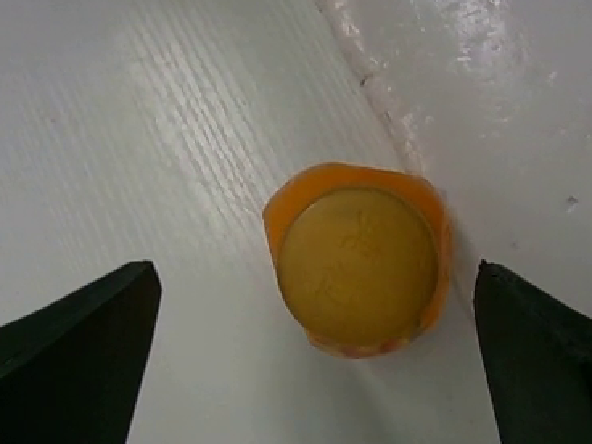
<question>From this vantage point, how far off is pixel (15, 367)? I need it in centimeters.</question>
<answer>8.9 cm</answer>
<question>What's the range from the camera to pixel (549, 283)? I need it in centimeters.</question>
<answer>24.9 cm</answer>
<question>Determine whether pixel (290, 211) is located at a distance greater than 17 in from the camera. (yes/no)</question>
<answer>no</answer>
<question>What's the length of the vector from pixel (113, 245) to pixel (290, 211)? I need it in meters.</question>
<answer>0.117 m</answer>
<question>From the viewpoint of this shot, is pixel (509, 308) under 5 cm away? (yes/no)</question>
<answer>no</answer>
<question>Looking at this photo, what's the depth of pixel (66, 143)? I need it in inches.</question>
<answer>10.7 in</answer>
